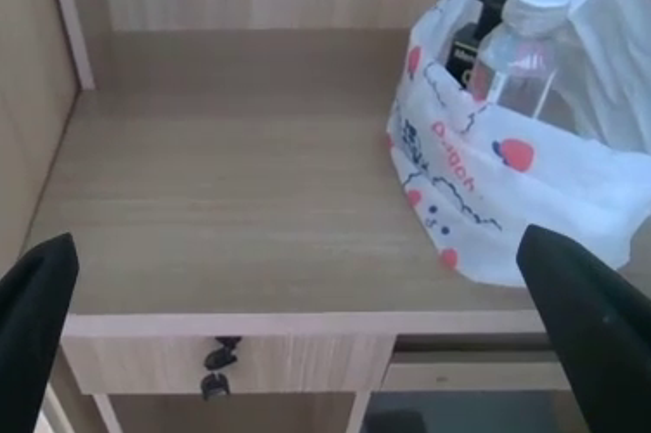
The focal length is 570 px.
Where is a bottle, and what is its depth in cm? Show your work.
Pixel: (516, 54)
Endpoints: (491, 34), (557, 56)
Apparent size = sqrt((557 - 491)**2 + (56 - 34)**2) = 70 px
True size ~ 4.7 cm
Distance from the camera = focal length * true size / apparent size = 570 * 4.7 / 70 = 38.3 cm
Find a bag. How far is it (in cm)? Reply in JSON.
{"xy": [497, 170], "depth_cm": 42.1}
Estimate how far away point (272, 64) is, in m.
0.661
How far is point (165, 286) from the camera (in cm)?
45.5
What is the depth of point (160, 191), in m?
0.525
